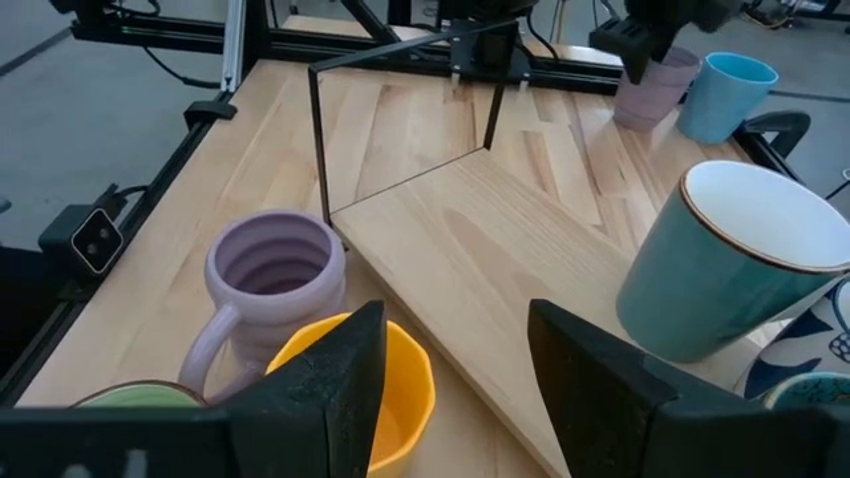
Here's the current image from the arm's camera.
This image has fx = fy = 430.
dist the ribbed purple mug at x=275, y=256 to the blue mug at x=736, y=80? 626 mm
Verify: width of the blue mug at x=736, y=80 > 60 mm? (Y/N) Y
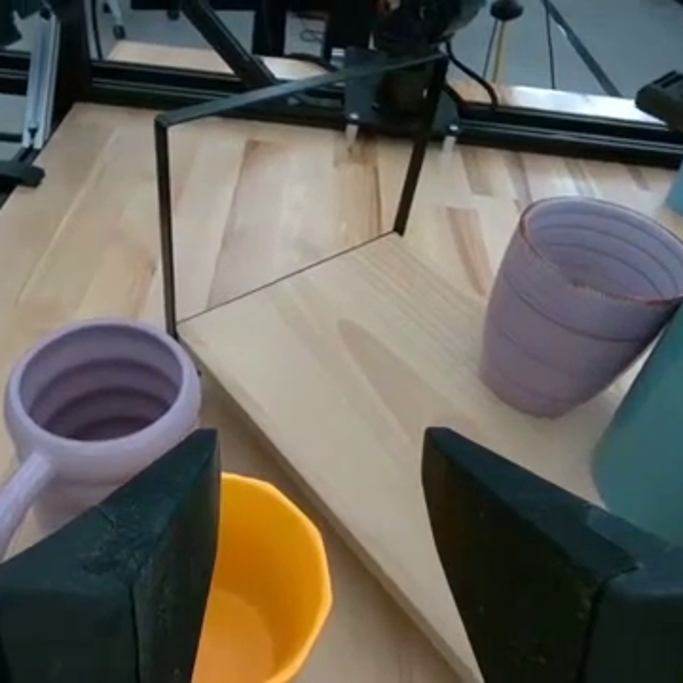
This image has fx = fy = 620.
dist the orange mug at x=268, y=596 to the ribbed purple mug at x=598, y=268? 255 mm
